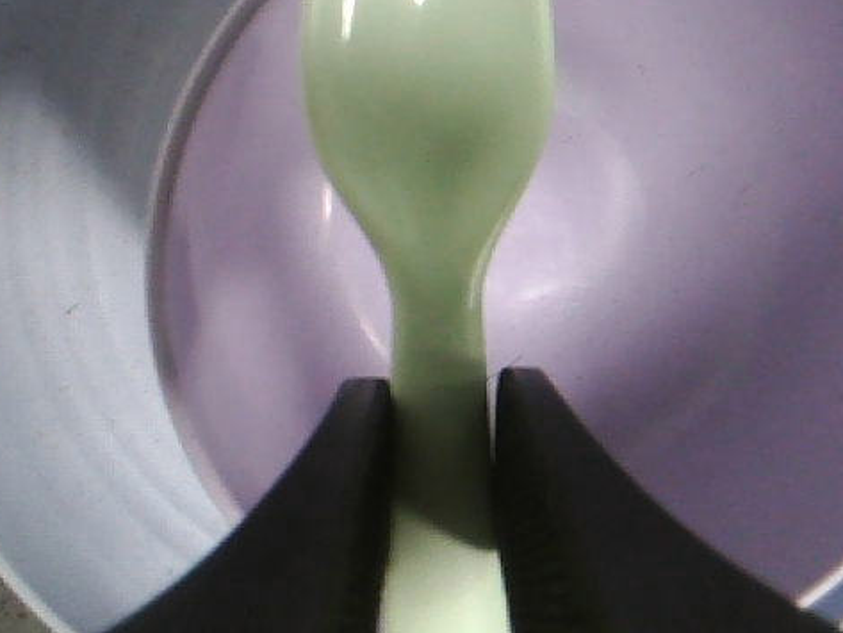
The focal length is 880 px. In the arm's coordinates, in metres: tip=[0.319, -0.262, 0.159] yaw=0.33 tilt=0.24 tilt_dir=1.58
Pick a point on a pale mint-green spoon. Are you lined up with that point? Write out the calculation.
Pale mint-green spoon: pixel (428, 32)
Going straight down, the gripper lands at: (443, 433)
Gap right in the image ≈ -0.003 m
Gap up in the image ≈ 0.054 m
Image right, in the arm's axes = (cos(yaw), sin(yaw)) = (cos(0.33), sin(0.33)) = (0.946, 0.324)
Image up, in the arm's axes = (-sin(yaw), cos(yaw)) = (-0.324, 0.946)
Move = gap right * image right + gap up * image up = -0.003 * (0.946, 0.324) + 0.054 * (-0.324, 0.946) = (-0.020, 0.050) m
Goal = tip + move = (0.319, -0.262) + (-0.020, 0.050) = (0.299, -0.212) m
Length of the move = sqrt((-0.020)^2 + 0.050^2) = 0.054 m
Lined up (within 0.02 m)? 0.054 >= 0.02, so no
